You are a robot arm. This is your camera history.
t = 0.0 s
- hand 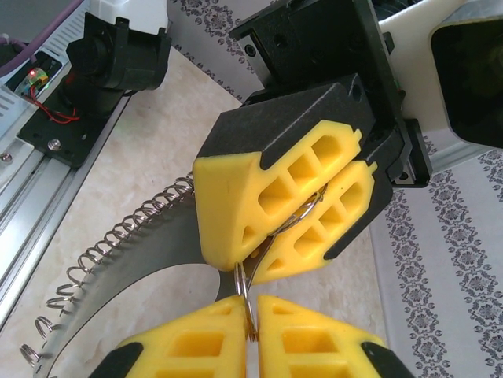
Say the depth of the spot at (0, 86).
34.6 cm
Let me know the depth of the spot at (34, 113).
35.2 cm
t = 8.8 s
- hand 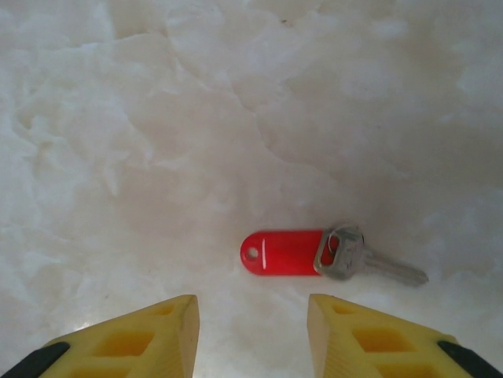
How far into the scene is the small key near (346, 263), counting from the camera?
14.9 cm
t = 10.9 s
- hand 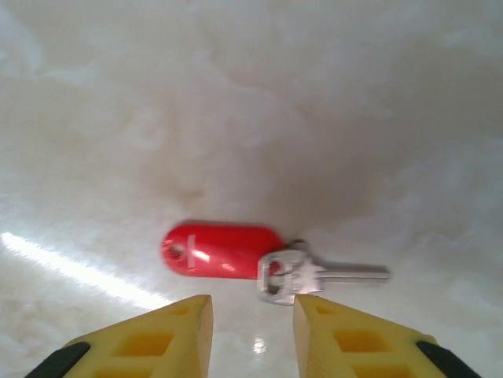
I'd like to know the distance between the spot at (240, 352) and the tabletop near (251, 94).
10.8 cm
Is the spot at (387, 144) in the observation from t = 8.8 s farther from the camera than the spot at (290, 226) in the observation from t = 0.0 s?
Yep
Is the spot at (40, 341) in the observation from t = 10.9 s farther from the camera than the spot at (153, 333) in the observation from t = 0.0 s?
Yep
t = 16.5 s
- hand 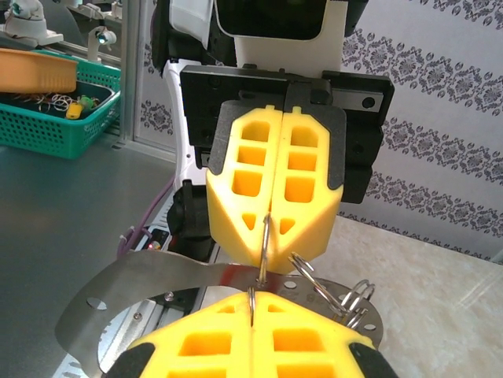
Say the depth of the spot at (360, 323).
10.6 cm
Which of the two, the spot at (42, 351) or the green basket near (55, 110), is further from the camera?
The green basket near (55, 110)
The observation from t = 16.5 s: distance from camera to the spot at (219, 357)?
6.0 cm
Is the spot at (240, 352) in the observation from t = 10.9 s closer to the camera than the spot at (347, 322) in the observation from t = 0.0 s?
Yep
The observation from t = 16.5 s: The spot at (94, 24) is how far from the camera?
102.0 cm
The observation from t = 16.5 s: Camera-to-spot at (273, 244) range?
10.0 cm
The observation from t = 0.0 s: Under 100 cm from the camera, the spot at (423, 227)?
Yep
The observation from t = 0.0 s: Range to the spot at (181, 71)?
58.3 cm
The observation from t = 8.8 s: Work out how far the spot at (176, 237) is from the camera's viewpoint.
16.3 cm
